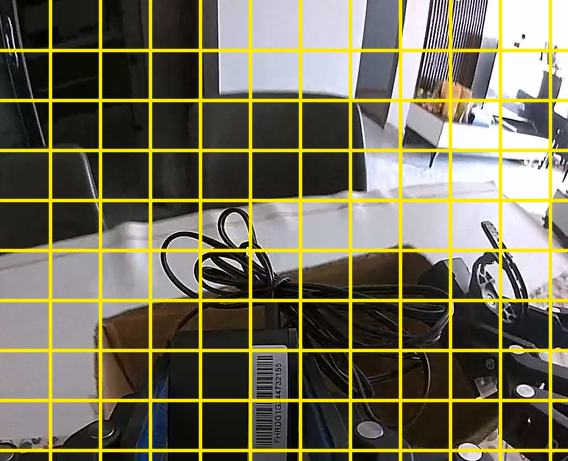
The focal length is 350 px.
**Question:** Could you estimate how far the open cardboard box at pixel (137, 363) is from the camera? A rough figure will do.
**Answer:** Its depth is about 0.2 m.

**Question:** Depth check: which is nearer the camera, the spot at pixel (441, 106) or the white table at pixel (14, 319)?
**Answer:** It's the white table at pixel (14, 319).

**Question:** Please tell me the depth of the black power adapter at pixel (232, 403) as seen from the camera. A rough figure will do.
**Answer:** I'd say 0.1 m.

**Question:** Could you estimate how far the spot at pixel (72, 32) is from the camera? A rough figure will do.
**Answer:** It's roughly 2.3 m from the lens.

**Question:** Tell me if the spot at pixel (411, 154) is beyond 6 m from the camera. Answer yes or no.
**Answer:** No.

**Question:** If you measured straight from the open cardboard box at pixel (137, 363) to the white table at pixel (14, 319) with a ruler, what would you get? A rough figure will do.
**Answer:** Somewhere around 0.3 m.

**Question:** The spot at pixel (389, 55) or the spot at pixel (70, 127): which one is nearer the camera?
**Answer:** The spot at pixel (70, 127) is nearer the lens.

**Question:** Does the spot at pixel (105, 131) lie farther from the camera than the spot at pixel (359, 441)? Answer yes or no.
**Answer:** Yes.

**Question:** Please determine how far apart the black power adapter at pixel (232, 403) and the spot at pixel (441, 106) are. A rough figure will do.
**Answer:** They're about 2.8 m apart.

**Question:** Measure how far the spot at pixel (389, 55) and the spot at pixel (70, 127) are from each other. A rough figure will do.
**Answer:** It comes to 3.3 m.

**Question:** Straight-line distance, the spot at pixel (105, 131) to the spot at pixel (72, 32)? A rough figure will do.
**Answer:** Approximately 1.1 m.

